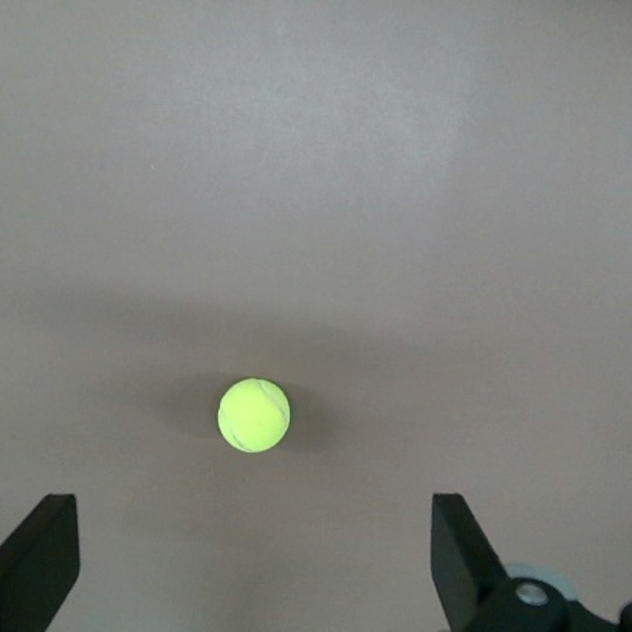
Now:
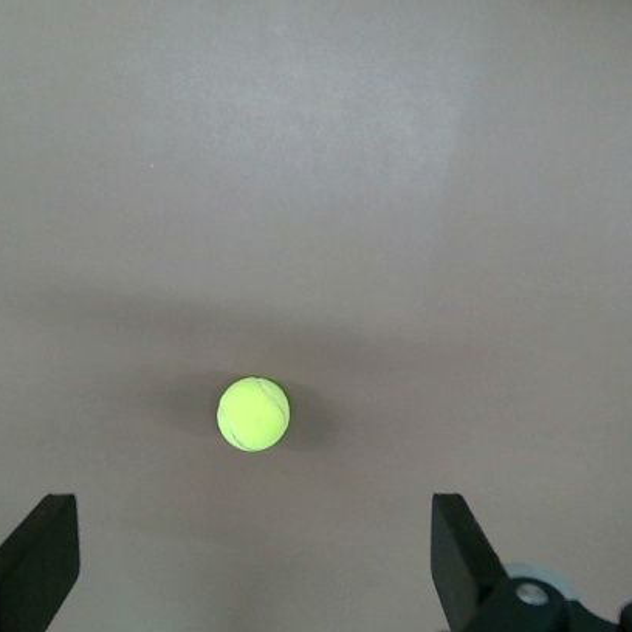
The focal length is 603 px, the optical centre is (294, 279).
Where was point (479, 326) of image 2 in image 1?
[480, 327]
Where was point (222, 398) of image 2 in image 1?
[222, 400]
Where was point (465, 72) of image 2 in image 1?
[466, 74]
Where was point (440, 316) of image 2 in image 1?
[441, 318]
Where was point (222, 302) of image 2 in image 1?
[223, 304]
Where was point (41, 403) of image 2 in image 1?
[41, 404]
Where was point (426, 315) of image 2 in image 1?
[427, 316]
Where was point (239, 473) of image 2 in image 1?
[239, 474]
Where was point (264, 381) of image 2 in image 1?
[264, 383]
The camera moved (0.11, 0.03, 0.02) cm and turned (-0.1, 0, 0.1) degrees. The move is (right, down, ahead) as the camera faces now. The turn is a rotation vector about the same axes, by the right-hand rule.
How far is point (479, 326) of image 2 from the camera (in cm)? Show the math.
In image 1: (480, 327)
Lens distortion: small
Corrected for the turn = (480, 327) rotated by (0.1, 0, -0.1) degrees = (480, 326)
Parallax in x = 480 - 479 = 1 px, too small to triangulate
Depth by eye ≈ 55.5 cm
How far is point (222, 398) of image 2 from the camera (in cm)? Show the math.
In image 1: (222, 400)
Lens distortion: small
Corrected for the turn = (222, 400) rotated by (0.1, 0, -0.1) degrees = (222, 399)
Parallax in y = 399 - 398 = 1 px, too small to triangulate
Depth by eye ≈ 53.9 cm
